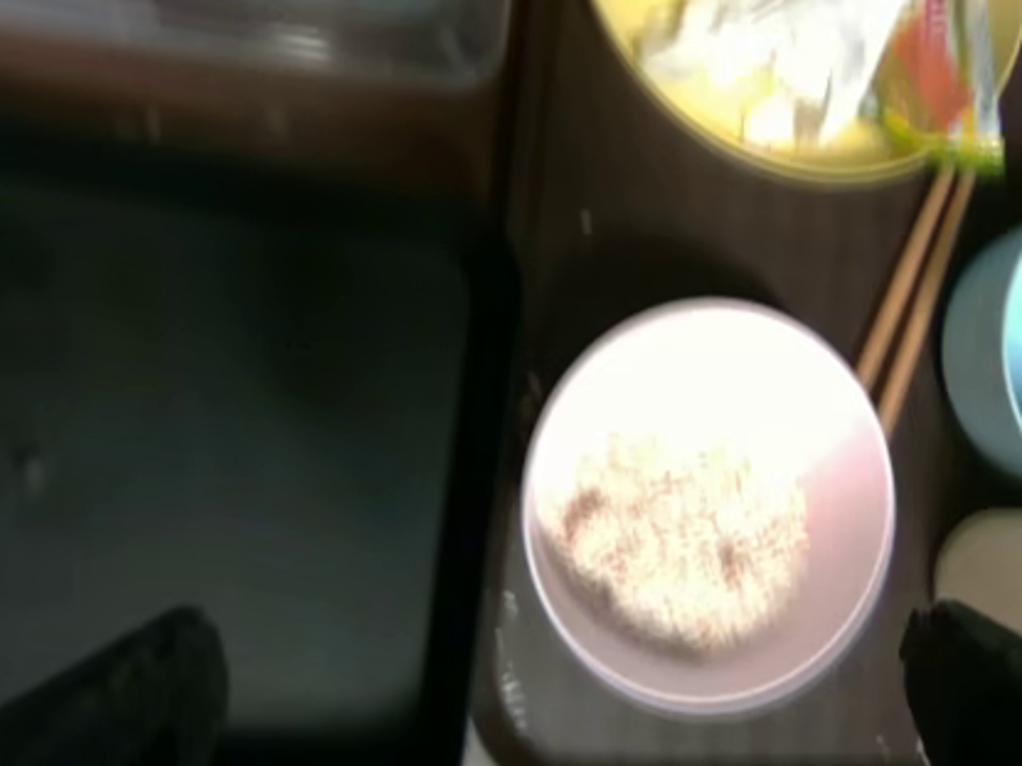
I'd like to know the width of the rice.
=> 80 mm
